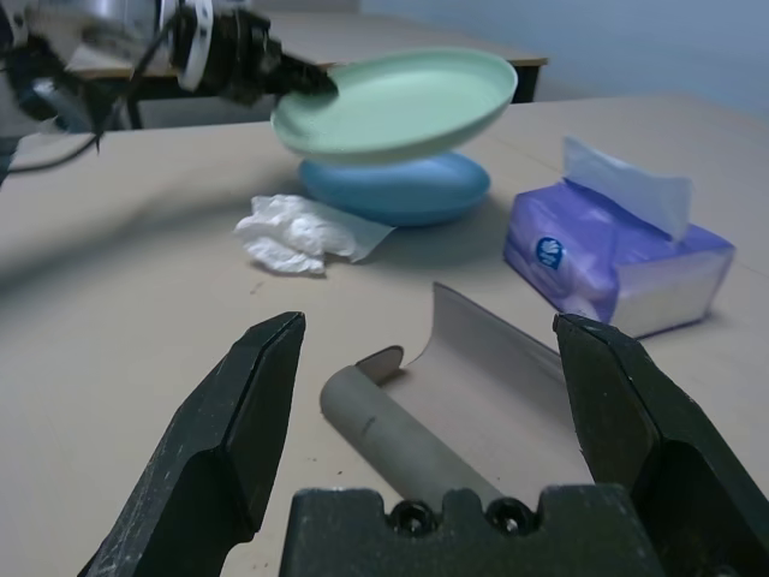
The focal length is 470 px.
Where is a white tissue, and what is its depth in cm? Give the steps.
Location: (290, 233)
Opposite edges: (243, 218), (360, 259)
Size in pixels = √((360 - 243)² + (259 - 218)²) = 124 px
Real size ≈ 9.2 cm
Depth = focal length × real size / size in pixels = 470 × 9.2 / 124 = 34.9 cm
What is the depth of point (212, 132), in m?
0.605
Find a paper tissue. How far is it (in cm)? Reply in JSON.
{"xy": [604, 241], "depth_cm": 30.8}
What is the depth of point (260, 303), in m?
0.317
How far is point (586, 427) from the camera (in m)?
0.099
